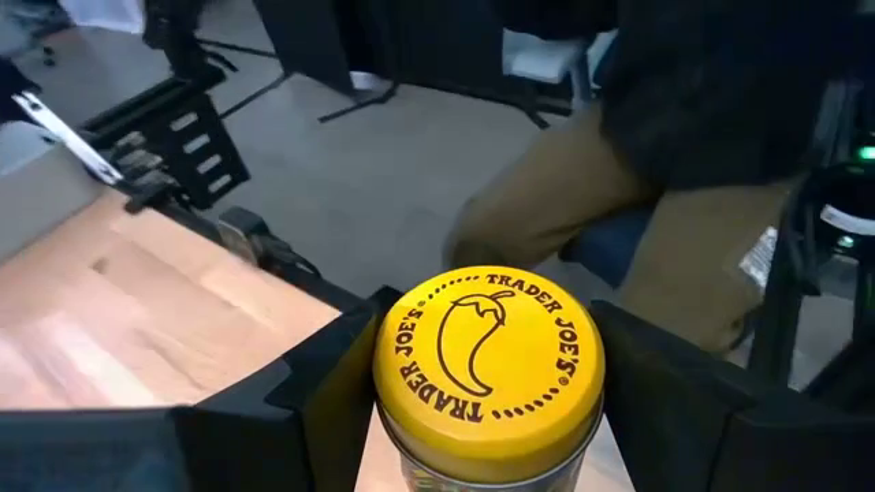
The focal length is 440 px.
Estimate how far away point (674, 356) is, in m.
0.074
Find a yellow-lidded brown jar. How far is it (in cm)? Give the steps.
Pixel: (490, 357)
Opposite edges: (375, 378), (603, 378)
Size in the image = 603 - 375 = 228 px
Actual size ≈ 4.4 cm
Distance = focal length × actual size / size in the image = 440 × 4.4 / 228 = 8.5 cm
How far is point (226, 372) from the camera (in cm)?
36.1
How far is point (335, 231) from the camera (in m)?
1.803
